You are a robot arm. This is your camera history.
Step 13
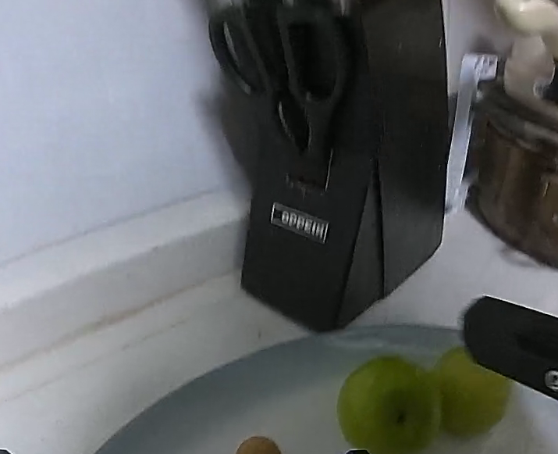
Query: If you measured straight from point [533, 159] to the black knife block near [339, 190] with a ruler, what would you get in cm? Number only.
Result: 25.4
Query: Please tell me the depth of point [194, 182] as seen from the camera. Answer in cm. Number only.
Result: 33.4
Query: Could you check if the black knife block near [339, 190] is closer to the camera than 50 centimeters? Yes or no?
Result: Yes.
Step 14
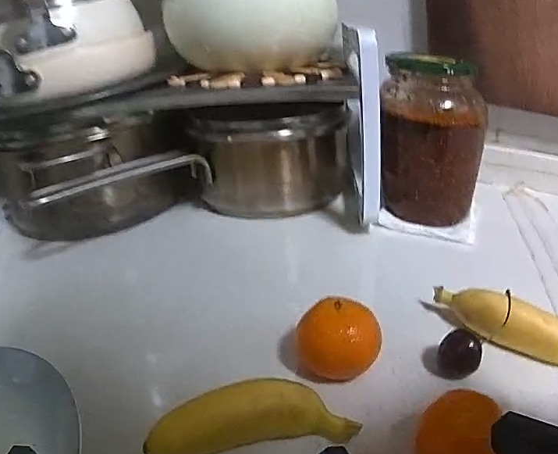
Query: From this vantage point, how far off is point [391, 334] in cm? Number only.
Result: 29.4
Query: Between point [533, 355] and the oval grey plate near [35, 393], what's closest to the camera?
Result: oval grey plate near [35, 393]
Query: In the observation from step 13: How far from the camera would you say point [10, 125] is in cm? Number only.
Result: 22.9
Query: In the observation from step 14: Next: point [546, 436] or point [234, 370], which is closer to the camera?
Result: point [546, 436]
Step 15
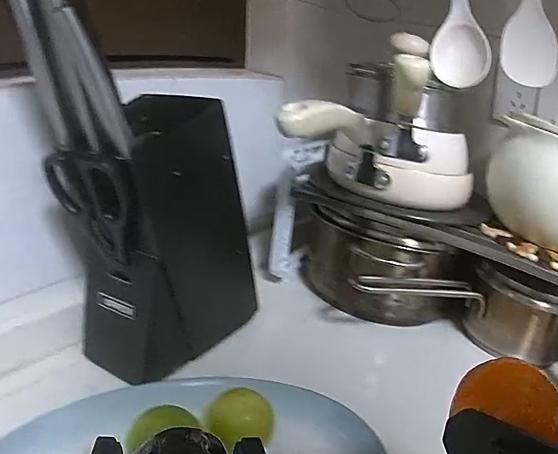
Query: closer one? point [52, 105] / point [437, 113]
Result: point [52, 105]
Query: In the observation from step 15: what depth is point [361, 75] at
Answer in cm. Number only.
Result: 51.1
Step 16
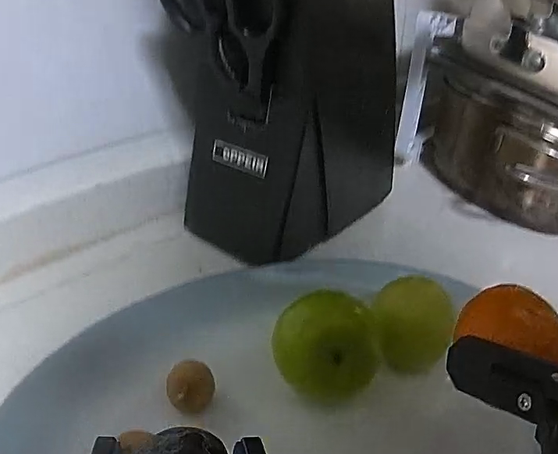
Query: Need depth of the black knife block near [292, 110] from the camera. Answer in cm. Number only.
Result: 26.9
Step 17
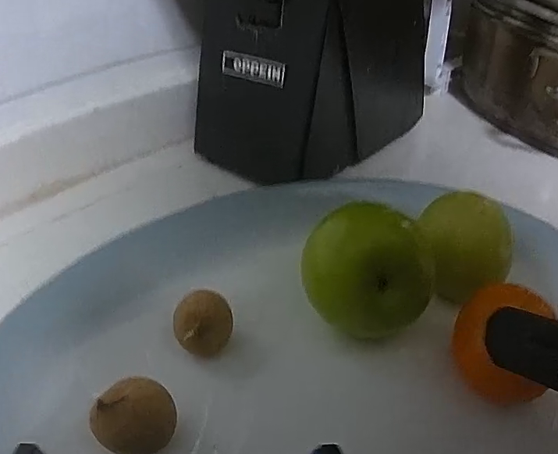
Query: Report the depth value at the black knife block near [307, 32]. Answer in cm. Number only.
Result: 22.9
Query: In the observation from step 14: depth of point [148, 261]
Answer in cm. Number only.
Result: 38.6
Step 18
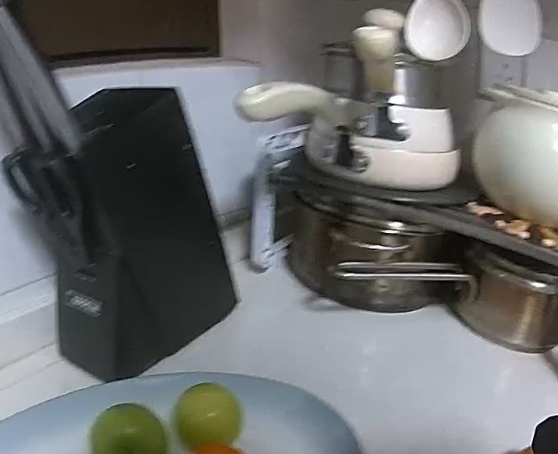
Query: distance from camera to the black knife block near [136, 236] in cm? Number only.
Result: 34.4
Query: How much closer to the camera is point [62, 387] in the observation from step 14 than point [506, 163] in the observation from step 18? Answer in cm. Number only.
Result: 22.3
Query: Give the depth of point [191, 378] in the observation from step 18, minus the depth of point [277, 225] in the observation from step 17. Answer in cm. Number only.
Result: 12.6
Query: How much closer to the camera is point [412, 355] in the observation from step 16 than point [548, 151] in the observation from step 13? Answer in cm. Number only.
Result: 16.6
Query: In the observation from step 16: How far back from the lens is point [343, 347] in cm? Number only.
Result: 20.4
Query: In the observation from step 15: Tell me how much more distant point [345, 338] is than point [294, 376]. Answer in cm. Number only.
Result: 7.6
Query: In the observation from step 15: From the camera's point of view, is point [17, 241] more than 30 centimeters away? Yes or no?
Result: Yes.
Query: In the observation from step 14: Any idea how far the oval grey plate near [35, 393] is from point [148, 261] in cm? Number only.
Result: 17.6
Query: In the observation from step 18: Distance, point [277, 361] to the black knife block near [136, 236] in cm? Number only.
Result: 17.2
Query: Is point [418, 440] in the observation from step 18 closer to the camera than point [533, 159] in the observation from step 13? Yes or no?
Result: Yes.
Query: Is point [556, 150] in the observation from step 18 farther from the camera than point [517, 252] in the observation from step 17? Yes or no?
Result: Yes.
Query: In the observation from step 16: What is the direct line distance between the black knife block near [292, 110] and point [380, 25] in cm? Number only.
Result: 9.1
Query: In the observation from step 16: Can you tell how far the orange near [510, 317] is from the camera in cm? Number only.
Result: 15.3
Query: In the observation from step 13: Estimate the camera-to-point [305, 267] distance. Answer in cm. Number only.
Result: 30.4
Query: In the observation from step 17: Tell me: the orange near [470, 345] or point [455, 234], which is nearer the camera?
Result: orange near [470, 345]
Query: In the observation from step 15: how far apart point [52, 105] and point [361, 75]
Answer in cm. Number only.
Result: 33.0
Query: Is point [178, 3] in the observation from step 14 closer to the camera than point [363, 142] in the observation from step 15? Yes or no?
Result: Yes.
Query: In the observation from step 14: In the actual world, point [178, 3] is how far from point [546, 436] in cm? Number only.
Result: 39.8
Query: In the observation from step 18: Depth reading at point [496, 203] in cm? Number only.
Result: 47.3
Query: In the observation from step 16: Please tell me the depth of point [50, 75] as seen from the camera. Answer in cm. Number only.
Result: 26.2
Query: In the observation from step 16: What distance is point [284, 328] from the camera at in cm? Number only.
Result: 20.9
